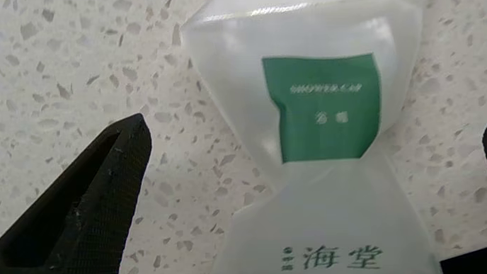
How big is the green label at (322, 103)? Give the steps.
True span ≈ 2.5 cm
Opposite edges: (320, 58), (326, 159)
Span in the image = √((326 - 320)² + (159 - 58)²) = 101 px
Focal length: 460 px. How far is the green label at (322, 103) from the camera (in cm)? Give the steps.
Distance = focal length × true span / span in the image = 460 × 2.5 / 101 = 11.4 cm
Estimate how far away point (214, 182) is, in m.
0.148
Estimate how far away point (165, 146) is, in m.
0.145
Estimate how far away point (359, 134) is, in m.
0.110
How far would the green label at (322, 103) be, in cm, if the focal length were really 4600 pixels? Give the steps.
Distance = focal length × true span / span in the image = 4600 × 2.5 / 101 = 113.9 cm
